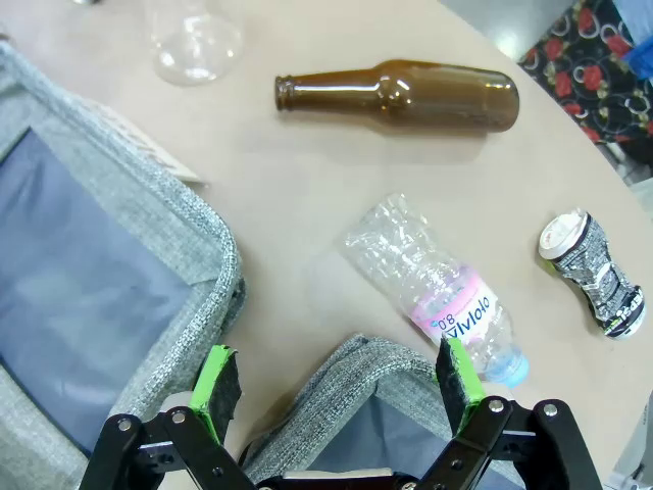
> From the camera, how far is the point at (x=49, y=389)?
21.7 cm.
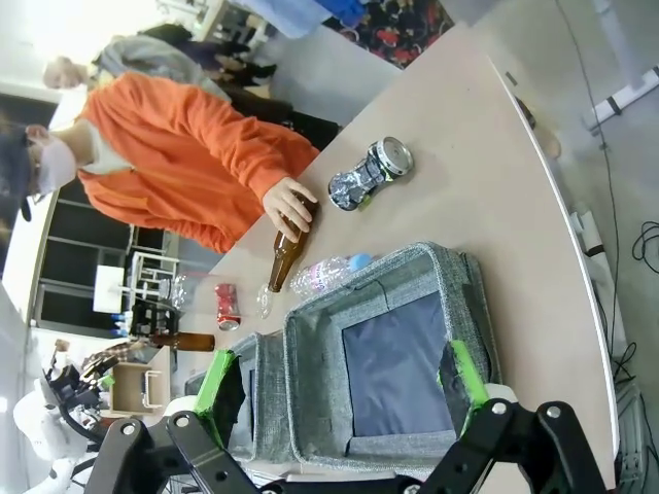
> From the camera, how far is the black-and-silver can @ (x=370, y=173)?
50.1 cm.
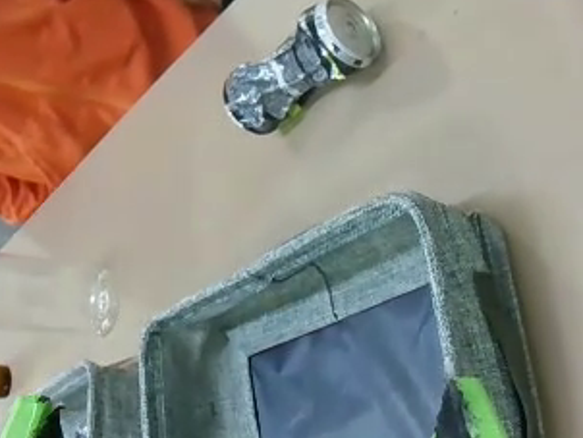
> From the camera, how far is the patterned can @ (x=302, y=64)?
50.6 cm.
